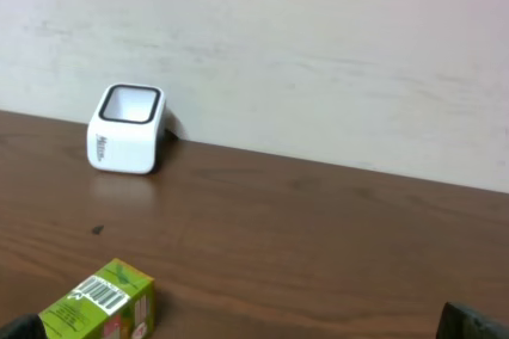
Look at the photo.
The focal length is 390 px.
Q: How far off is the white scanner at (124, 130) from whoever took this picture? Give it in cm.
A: 47.3 cm
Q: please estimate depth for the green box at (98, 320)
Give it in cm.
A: 22.5 cm
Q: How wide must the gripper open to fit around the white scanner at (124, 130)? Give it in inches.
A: 3.5 in
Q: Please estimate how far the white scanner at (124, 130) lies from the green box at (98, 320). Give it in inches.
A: 11.7 in
